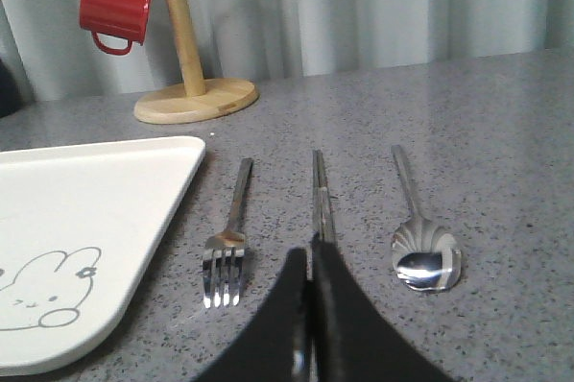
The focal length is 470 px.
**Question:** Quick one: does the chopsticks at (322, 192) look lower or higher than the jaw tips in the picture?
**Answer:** Higher.

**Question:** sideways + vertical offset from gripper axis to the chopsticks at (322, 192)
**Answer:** 0.009 m right, then 0.079 m down.

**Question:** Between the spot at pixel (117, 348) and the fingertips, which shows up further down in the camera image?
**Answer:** The spot at pixel (117, 348).

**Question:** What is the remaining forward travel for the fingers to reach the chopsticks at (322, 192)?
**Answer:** 0.216 m.

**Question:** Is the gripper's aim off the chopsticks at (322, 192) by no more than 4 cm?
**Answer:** Nope.

